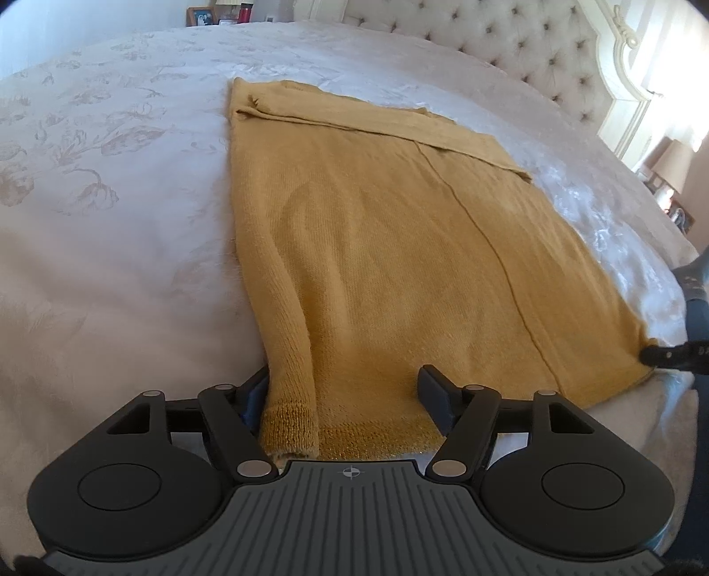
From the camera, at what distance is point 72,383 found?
0.100 metres

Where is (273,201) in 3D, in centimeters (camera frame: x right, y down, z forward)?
(-5.1, -6.5, 21.0)

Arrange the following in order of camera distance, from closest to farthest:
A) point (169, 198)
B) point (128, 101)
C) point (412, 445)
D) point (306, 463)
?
1. point (306, 463)
2. point (412, 445)
3. point (169, 198)
4. point (128, 101)

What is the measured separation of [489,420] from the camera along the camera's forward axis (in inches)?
3.13

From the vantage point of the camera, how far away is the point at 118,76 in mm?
341

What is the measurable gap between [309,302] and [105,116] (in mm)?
327

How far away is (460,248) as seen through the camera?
228 mm

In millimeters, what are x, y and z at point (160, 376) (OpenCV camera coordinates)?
(-80, 33, 120)

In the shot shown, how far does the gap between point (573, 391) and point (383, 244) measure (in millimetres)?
158

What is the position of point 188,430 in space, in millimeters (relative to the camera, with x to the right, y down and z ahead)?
(-50, 41, 87)

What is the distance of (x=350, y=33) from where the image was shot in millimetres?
950

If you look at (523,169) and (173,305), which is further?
(523,169)

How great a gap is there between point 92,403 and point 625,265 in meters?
0.545

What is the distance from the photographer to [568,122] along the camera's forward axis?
863 mm

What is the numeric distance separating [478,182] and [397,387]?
27.0 centimetres

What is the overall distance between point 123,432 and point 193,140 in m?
0.256

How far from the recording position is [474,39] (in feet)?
3.366

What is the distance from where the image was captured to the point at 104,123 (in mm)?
233

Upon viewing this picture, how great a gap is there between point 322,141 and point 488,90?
920 mm

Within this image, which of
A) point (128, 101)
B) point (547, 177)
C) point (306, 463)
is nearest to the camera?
point (306, 463)

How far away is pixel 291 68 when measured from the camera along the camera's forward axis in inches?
18.85

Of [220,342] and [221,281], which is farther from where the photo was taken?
[221,281]

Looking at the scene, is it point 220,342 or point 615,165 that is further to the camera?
point 615,165
